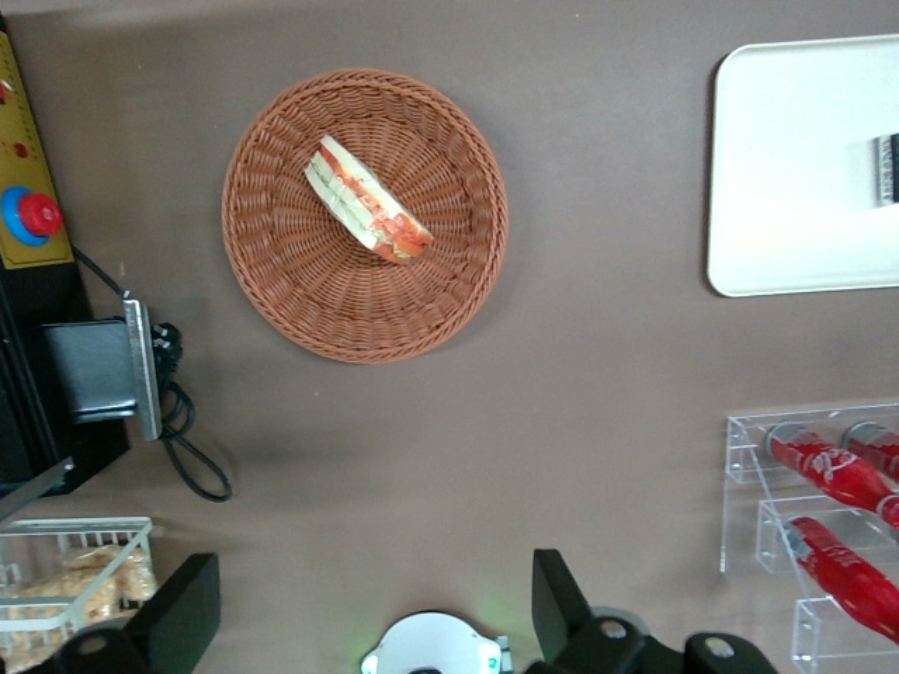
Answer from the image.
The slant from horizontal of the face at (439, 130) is 47°.
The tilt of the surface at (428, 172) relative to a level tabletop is 7°.
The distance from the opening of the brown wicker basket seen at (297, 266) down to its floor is 4.8 cm.
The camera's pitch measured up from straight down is 11°.
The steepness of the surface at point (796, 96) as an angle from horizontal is 0°.
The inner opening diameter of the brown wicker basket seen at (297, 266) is 27.2 cm.
